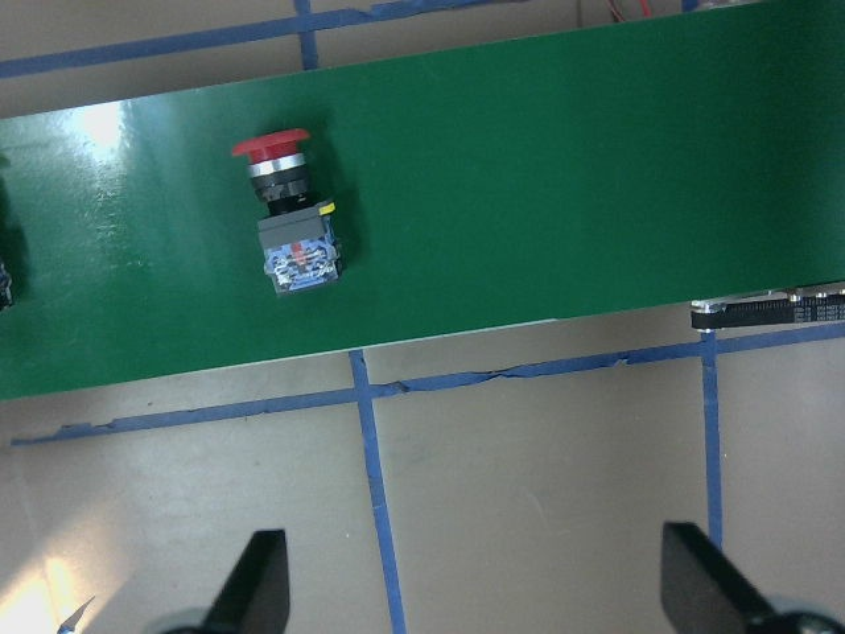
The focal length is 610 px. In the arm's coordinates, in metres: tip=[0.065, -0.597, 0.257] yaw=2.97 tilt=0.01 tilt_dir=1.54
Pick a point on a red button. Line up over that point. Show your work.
Red button: pixel (292, 218)
Where the gripper would land: (443, 354)
Error right in the image ≈ -0.079 m
Error up in the image ≈ 0.090 m
Image right, in the arm's axes = (cos(yaw), sin(yaw)) = (cos(2.97), sin(2.97)) = (-0.985, 0.171)
Image up, in the arm's axes = (-sin(yaw), cos(yaw)) = (-0.171, -0.985)
Move = error right · image right + error up · image up = -0.079 · (-0.985, 0.171) + 0.090 · (-0.171, -0.985) = (0.062, -0.102) m
Target = tip + move = (0.065, -0.597) + (0.062, -0.102) = (0.127, -0.699) m
Distance to move = √(0.062² + (-0.102)²) = 0.119 m
Lined up to begin with (within 0.02 m)? 0.119 ≥ 0.02, so no
